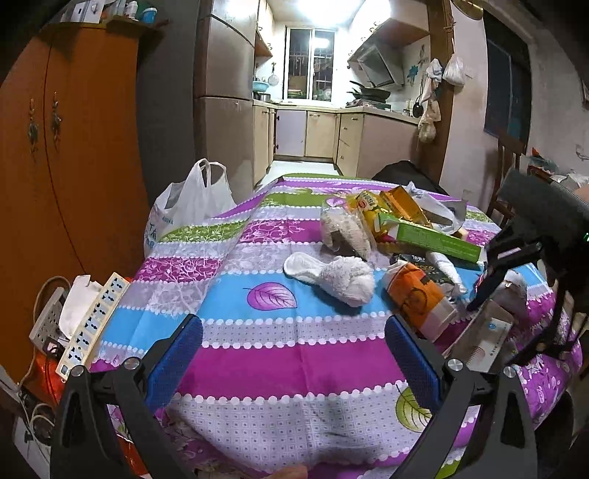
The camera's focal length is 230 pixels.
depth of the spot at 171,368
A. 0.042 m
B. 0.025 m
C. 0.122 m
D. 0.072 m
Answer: D
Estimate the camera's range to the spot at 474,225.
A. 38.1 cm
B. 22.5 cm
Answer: A
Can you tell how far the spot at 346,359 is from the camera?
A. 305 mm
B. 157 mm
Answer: B
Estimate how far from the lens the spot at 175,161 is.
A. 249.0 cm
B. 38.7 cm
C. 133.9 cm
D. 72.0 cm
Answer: D
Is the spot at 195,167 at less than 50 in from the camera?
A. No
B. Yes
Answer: B
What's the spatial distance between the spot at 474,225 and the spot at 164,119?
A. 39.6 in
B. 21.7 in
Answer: A
